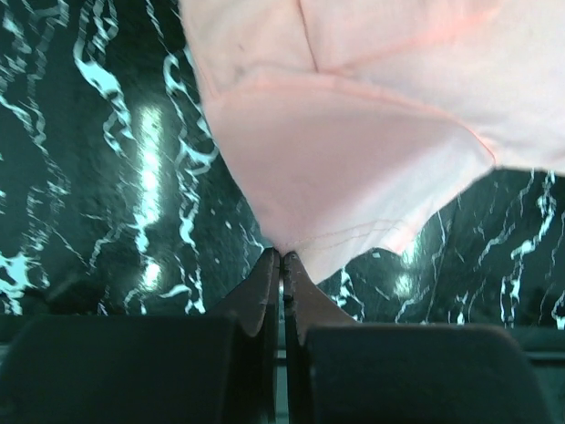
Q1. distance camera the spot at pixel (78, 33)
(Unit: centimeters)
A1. 22.2 centimeters

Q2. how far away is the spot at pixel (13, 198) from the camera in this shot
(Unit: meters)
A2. 0.244 meters

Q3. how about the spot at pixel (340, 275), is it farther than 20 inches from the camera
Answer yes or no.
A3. No

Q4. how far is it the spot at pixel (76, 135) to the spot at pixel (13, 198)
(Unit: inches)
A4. 2.5 inches

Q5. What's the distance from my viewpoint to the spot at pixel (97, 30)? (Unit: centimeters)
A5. 22.3 centimeters

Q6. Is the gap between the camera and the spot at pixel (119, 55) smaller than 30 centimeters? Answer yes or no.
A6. Yes

